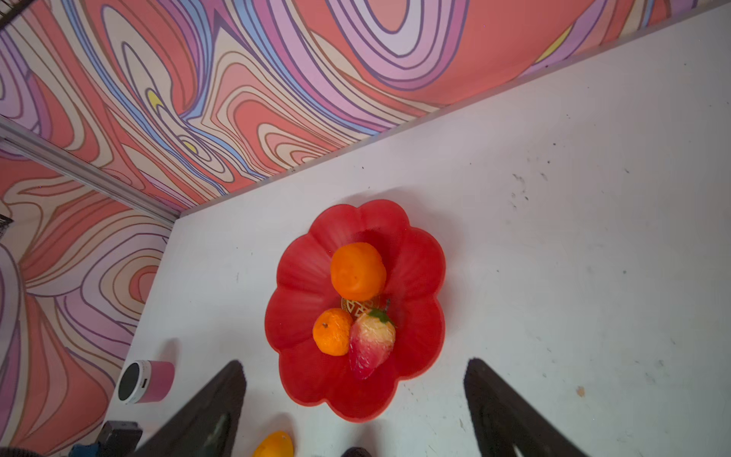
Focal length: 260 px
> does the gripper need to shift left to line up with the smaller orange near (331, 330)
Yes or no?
Yes
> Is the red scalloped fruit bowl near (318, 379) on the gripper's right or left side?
Left
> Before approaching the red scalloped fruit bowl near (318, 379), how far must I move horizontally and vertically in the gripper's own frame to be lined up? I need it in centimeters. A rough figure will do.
Left: 4 cm, then down: 21 cm
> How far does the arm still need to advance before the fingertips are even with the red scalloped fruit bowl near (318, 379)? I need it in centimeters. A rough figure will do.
14 cm
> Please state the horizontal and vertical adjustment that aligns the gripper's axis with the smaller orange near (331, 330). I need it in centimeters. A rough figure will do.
Left: 2 cm, then down: 17 cm
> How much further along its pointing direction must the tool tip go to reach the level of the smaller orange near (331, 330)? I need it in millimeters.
175 mm
